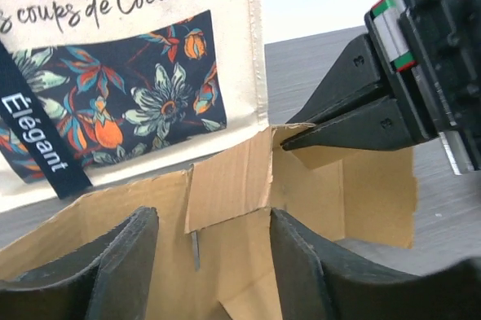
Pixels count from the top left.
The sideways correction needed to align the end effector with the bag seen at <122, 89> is 86 millimeters to the left.
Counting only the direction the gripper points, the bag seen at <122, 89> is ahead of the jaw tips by 172 millimeters.
